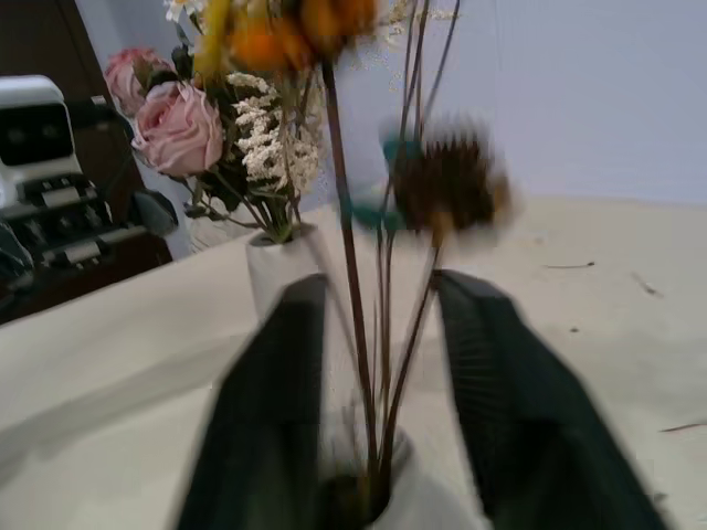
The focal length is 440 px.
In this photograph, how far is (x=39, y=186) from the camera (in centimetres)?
24.4

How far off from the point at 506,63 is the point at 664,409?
1.853 feet

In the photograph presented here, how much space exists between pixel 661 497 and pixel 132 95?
1.143ft

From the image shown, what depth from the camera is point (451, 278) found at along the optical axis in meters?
0.091

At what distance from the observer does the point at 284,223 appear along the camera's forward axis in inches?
10.80

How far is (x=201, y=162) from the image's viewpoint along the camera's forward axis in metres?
0.216

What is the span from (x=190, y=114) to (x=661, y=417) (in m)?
0.331

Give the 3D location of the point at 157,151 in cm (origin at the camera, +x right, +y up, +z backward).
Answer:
(-9.2, 5.4, -21.0)

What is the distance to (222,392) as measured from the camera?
0.221ft

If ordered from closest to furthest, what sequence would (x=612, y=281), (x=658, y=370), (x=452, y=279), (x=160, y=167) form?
(x=452, y=279), (x=160, y=167), (x=658, y=370), (x=612, y=281)

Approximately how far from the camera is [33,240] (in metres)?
0.242

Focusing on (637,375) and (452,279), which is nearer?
(452,279)

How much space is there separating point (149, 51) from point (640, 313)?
0.419 m

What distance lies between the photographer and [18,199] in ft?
0.788

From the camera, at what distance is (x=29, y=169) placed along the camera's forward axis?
0.241 metres

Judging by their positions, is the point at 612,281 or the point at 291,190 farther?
the point at 612,281

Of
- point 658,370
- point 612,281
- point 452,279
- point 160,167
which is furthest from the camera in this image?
point 612,281

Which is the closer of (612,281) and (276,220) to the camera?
(276,220)

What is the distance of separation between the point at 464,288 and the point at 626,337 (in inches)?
13.39

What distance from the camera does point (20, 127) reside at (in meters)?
0.235

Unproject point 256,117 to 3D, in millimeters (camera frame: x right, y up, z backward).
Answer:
(-45, 73, -215)

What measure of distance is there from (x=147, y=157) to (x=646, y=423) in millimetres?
331

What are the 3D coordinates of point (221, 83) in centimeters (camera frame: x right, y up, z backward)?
(-6.4, 9.2, -22.1)
